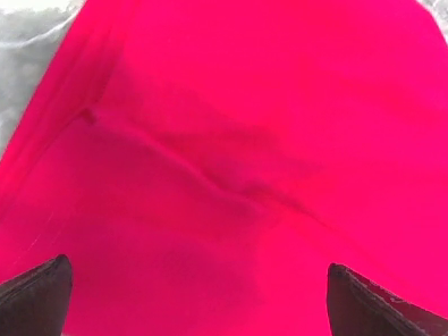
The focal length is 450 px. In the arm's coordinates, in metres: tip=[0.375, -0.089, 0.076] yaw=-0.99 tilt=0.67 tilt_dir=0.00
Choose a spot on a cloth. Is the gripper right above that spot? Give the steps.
Cloth: at (251, 118)
Going straight down, the gripper lands at: (150, 216)
Gap right in the image: about 0.048 m
Gap up in the image: about 0.043 m
Image right, in the arm's axes = (cos(yaw), sin(yaw)) = (cos(-0.99), sin(-0.99)) = (0.549, -0.836)
Image up, in the arm's axes = (-sin(yaw), cos(yaw)) = (0.836, 0.549)
Move = gap right * image right + gap up * image up = 0.048 * (0.549, -0.836) + 0.043 * (0.836, 0.549) = (0.062, -0.017) m
Goal = tip + move = (0.375, -0.089) + (0.062, -0.017) = (0.437, -0.106) m
Length of the move = sqrt(0.062^2 + (-0.017)^2) = 0.064 m
Lined up (within 0.02 m)? 0.064 >= 0.02, so no
